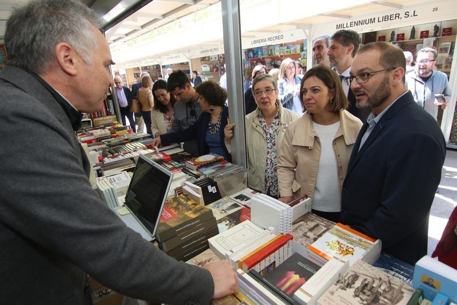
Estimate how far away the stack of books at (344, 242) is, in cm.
116.4
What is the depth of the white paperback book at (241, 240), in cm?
120.4
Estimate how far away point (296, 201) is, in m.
1.45
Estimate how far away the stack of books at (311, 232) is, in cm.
130.9
